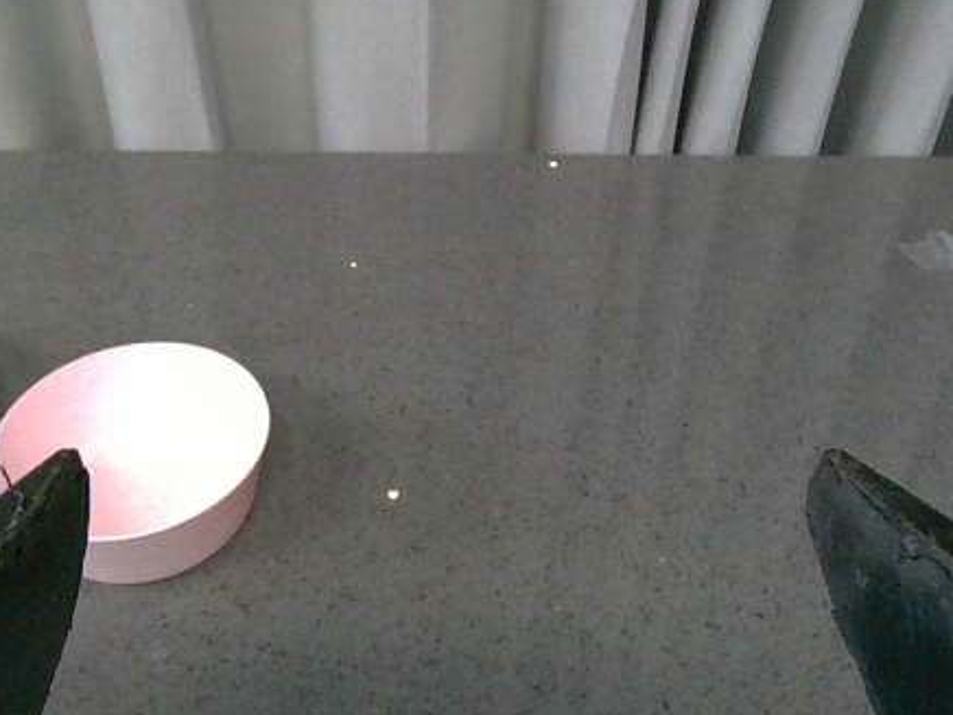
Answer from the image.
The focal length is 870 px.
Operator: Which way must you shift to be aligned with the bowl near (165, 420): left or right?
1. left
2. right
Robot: 1. left
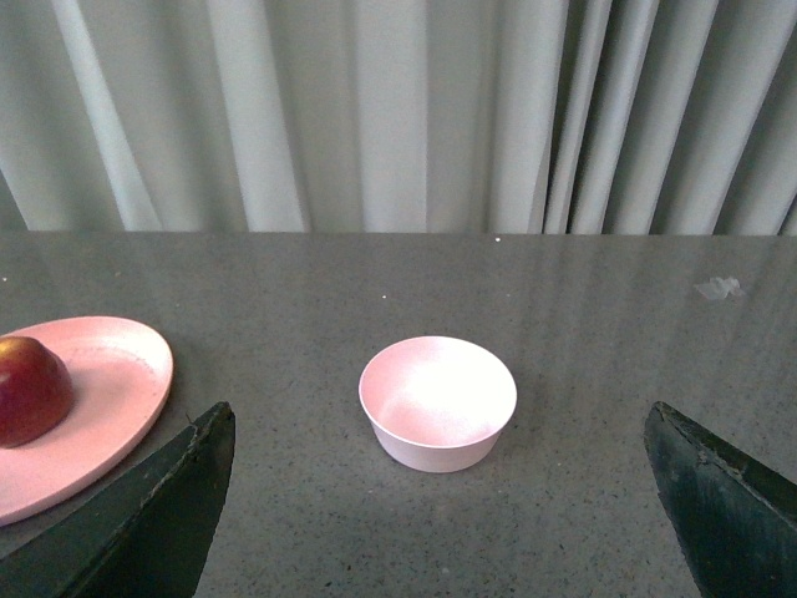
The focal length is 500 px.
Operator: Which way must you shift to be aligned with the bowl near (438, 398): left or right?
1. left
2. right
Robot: 2. right
